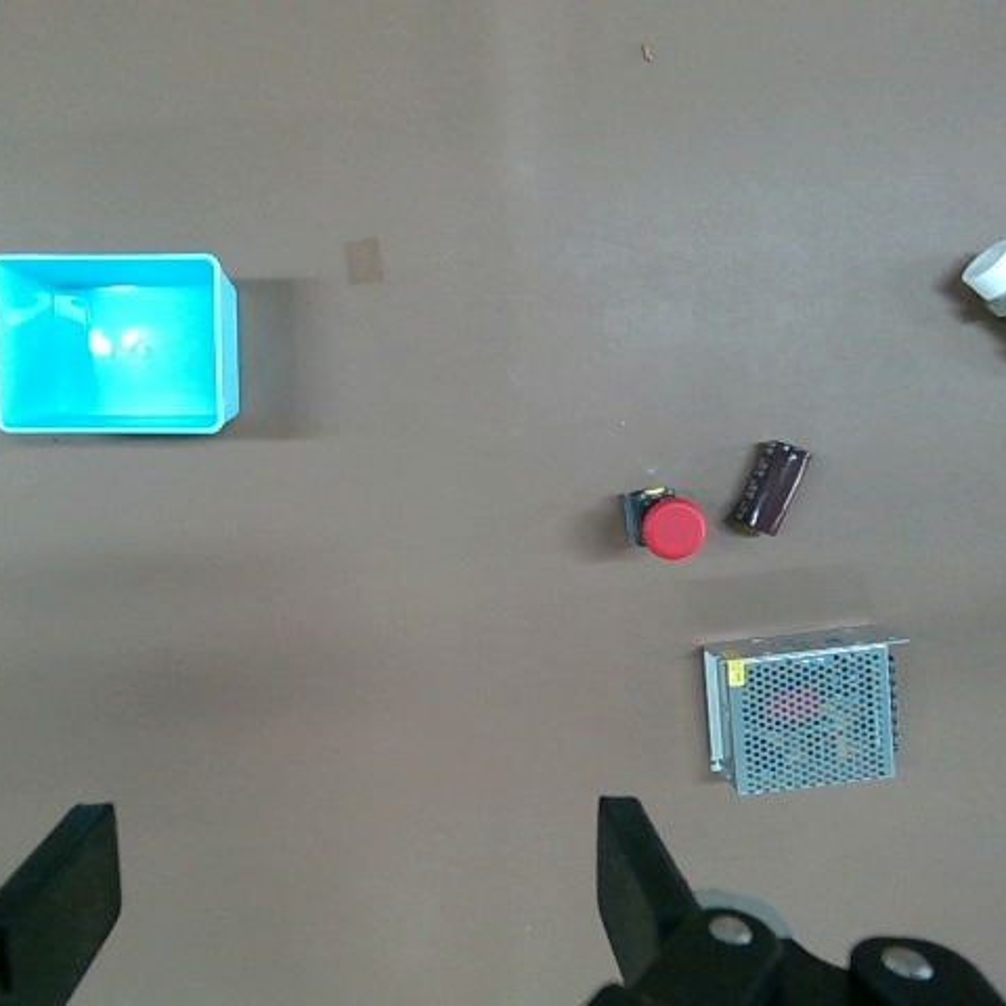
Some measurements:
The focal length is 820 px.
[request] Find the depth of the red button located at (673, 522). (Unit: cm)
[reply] About 50 centimetres
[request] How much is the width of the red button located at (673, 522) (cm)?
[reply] About 4 centimetres
